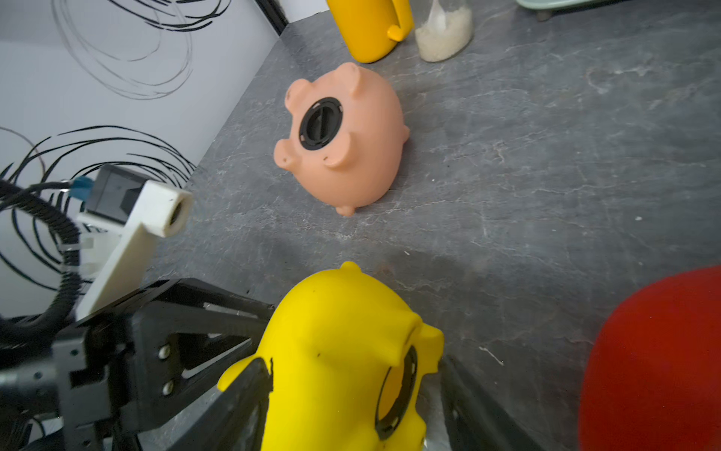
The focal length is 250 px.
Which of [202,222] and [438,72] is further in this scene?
[202,222]

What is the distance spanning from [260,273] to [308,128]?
17.4 centimetres

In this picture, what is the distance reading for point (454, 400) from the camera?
8.1cm

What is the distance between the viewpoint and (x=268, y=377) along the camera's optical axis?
3.63 inches

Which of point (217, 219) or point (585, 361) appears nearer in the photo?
point (585, 361)

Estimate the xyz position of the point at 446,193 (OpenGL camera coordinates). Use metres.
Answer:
(0.085, 0.026, -0.229)

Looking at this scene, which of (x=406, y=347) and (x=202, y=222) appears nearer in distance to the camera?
(x=406, y=347)

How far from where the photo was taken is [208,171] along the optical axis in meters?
0.487

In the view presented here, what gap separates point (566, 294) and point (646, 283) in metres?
0.038

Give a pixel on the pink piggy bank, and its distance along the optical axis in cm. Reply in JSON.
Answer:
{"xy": [351, 149], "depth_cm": 17.7}

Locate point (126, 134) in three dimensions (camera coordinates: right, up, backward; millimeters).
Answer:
(-433, 161, -483)

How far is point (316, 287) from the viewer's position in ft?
0.426

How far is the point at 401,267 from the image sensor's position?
22.1cm

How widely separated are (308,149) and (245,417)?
0.170 m

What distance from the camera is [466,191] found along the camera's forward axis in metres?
0.222

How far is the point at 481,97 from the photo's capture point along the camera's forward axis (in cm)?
25.4

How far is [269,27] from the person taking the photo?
644 mm

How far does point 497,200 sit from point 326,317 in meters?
0.167
